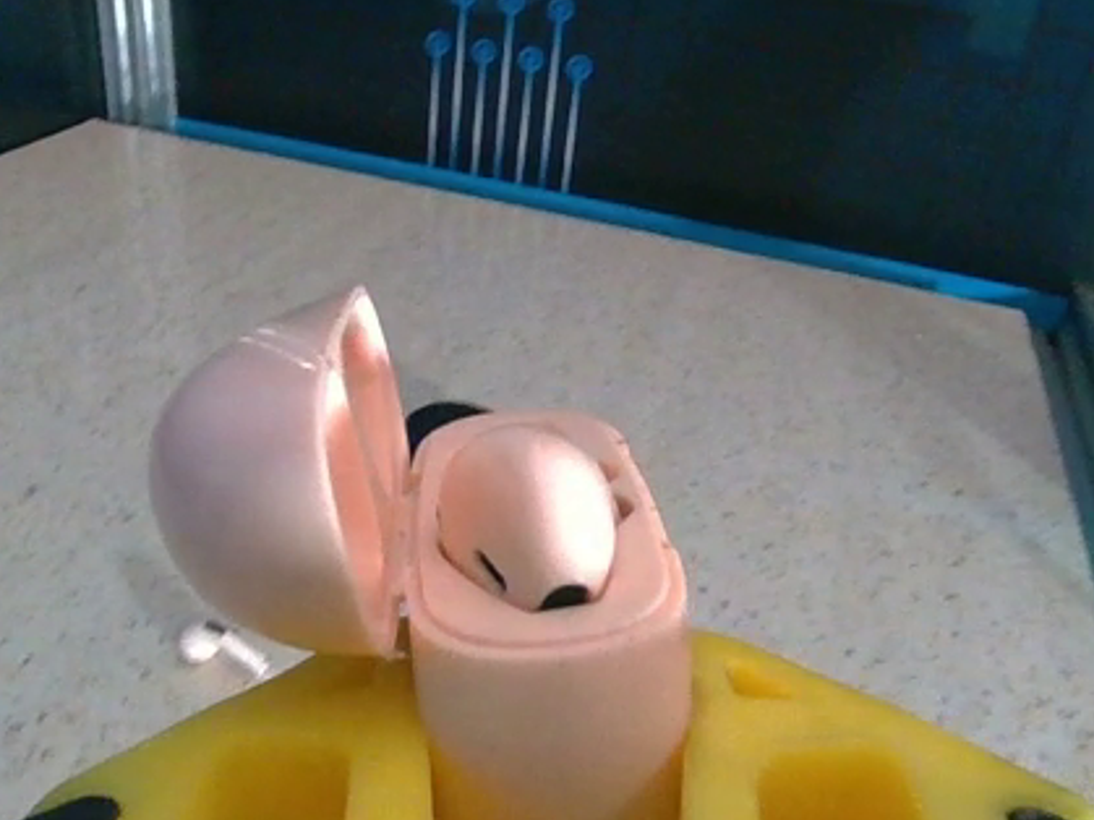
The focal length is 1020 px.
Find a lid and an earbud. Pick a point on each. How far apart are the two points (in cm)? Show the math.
Lid: at (280, 440), depth ≈ 6.5 cm
Earbud: at (526, 507), depth ≈ 6.9 cm
Difference across the image ≈ 1.6 cm
Depth difference = 6.9 - 6.5 = 0.4 cm
Distance = √(difference across the image² + depth difference²) = √(1.6² + 0.4²) = 1.6 cm
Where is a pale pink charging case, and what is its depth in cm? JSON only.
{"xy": [288, 494], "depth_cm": 6.4}
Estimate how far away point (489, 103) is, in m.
0.77
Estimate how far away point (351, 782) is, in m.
0.06
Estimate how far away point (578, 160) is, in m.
0.77
